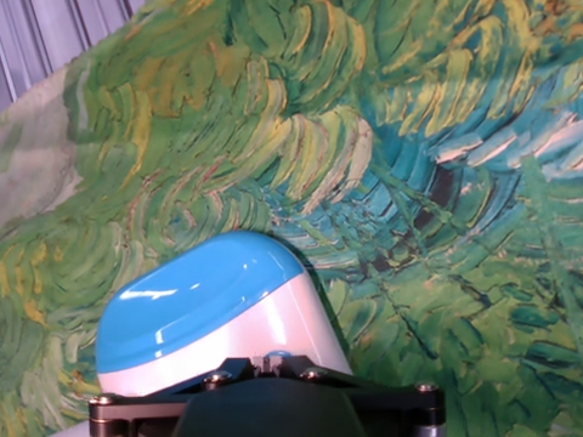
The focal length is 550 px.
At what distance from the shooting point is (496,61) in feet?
0.887

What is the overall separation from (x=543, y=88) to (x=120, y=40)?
0.859ft

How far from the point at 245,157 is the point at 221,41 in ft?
0.240

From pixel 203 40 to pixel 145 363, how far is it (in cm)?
19.9

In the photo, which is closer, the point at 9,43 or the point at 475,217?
the point at 475,217

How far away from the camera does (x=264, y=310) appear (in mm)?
291

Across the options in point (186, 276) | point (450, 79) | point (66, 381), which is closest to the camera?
point (450, 79)

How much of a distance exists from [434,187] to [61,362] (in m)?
0.285

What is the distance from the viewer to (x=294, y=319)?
28.7 centimetres

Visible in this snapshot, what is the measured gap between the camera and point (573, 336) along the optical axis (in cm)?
25.6

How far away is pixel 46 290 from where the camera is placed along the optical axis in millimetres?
394

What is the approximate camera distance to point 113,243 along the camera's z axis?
0.369 metres

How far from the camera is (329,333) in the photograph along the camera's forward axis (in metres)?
0.291

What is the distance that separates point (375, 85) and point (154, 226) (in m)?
0.166

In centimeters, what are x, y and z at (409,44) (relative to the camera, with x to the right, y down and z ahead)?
(6.1, -9.0, 28.8)

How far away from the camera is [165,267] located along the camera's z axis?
1.071ft

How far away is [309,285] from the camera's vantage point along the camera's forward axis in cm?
29.7

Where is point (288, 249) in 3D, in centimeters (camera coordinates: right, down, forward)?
(-0.2, 1.7, 30.8)

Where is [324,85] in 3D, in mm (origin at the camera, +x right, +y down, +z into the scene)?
(18, -74, 307)

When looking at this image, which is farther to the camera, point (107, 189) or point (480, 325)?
point (107, 189)

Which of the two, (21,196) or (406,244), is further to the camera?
(21,196)

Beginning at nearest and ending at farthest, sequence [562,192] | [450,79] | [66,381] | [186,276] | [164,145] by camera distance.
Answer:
[562,192], [450,79], [186,276], [164,145], [66,381]

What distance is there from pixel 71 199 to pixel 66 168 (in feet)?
0.076
